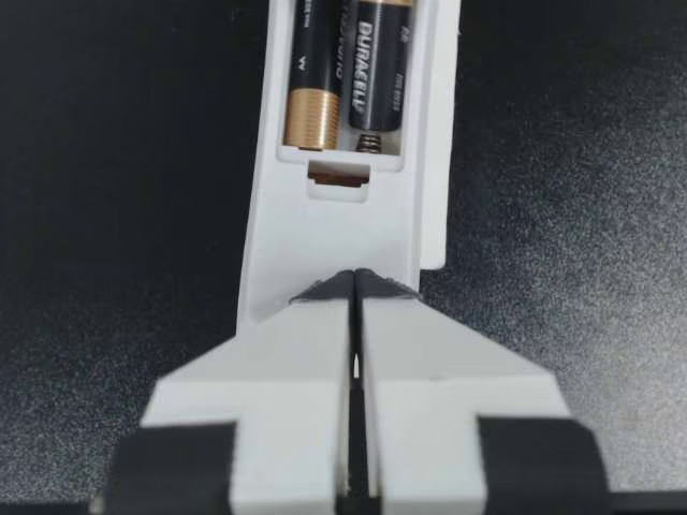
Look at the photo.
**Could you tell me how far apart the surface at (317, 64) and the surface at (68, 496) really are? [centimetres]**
The vector from the surface at (317, 64) to the surface at (68, 496) has a length of 13.2 centimeters.

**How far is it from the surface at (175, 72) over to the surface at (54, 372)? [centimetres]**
The actual distance between the surface at (175, 72) and the surface at (54, 372) is close to 9.0 centimeters.

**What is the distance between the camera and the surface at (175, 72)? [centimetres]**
Looking through the camera, the surface at (175, 72) is about 19.5 centimeters away.

